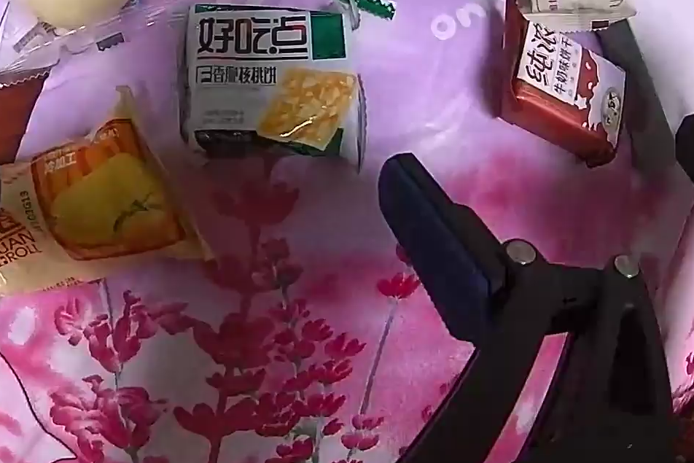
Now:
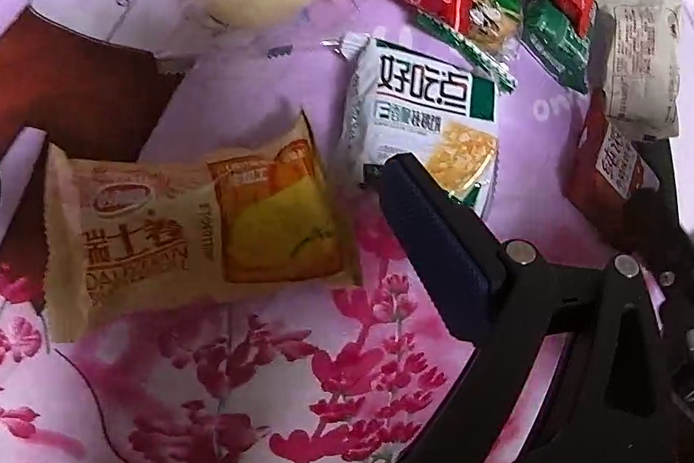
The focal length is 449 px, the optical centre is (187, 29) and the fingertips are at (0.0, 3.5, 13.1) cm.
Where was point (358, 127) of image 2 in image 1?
[187, 96]
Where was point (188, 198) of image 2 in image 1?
[13, 188]
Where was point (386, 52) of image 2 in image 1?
[205, 15]
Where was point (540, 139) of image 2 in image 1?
[448, 59]
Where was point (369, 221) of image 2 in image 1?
[231, 188]
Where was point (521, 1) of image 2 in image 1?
out of view
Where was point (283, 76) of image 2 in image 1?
[124, 64]
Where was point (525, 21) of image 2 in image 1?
out of view
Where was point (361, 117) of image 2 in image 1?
[189, 86]
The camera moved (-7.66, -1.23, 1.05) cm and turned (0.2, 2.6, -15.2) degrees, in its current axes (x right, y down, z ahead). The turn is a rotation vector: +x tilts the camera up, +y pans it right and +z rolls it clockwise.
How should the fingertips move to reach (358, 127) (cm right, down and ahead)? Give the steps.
In image 1: (187, 96)
Lens distortion: small
With the camera's turn undone = (187, 96) rotated by (-0.2, -2.6, 15.2) degrees = (149, 93)
Parallax in x = 149 - 358 = -209 px
Pixels from centre = 149 - 187 = -38 px
Depth = (focal length * move right - pixels from centre * move ahead) / parallax = (449 * (-7.66) - (-38) * 1.05) / (-209) = (-3439.34 - (-39.9)) / (-209) = -3399.44 / (-209) = 16.3 cm
Right of the camera ~ 6.7 cm
Down from the camera ~ 3.8 cm
From the fingertips = (right, down, depth) - fingertips = (6.7, 3.8, 16.3) - (0.0, 3.5, 13.1) = (6.7, 0.3, 3.2) cm
Would closing now pinch that exact spot? no
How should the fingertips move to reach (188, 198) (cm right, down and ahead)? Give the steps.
In image 1: (13, 188)
Lens distortion: too large to triangulate
Depth ~ 12.1 cm
Right of the camera ~ 0.0 cm
Down from the camera ~ 4.8 cm
From the fingertips = (right, down, depth) - fingertips = (0.0, 4.8, 12.1) - (0.0, 3.5, 13.1) = (0.0, 1.3, -1.0) cm
Would closing now pinch that exact spot? maybe
